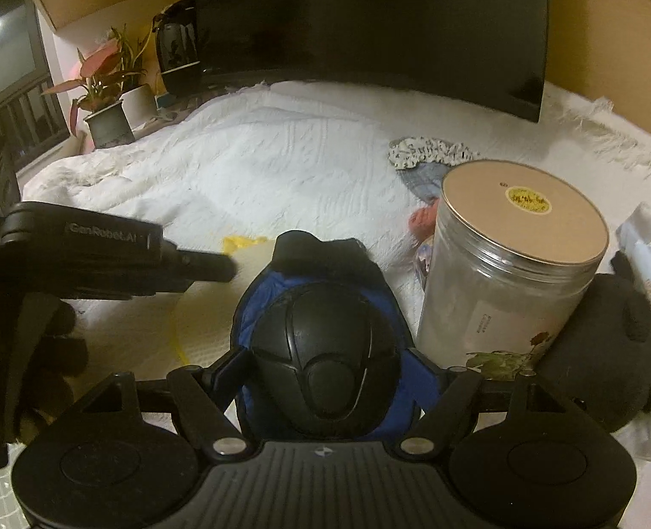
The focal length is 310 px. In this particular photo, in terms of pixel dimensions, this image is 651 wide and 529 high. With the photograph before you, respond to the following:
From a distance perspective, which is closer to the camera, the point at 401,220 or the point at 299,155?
the point at 401,220

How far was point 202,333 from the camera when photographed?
17.5cm

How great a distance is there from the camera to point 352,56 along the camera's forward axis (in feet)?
1.09

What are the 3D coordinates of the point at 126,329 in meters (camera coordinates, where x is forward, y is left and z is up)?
(0.178, 0.133, -0.042)

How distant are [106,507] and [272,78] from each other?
1.820 feet

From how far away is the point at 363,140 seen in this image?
27.5 centimetres

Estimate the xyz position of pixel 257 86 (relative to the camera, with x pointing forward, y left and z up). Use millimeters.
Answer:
(476, 115, 310)

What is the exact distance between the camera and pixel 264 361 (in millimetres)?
113

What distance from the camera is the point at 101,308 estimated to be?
19.2cm

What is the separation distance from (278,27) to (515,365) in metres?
0.51

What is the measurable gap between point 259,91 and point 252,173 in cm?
22.7

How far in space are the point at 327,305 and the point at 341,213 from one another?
0.12m

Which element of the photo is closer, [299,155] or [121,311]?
[121,311]

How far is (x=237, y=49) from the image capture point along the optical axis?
1.558 ft

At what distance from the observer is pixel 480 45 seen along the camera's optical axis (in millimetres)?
215

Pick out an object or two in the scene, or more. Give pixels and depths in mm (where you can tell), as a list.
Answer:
- lidded clear jar (512,262)
- white cloth (277,160): 280 mm

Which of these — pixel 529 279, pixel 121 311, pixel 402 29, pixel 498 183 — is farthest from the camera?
pixel 402 29

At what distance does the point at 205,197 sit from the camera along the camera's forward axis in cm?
29.2
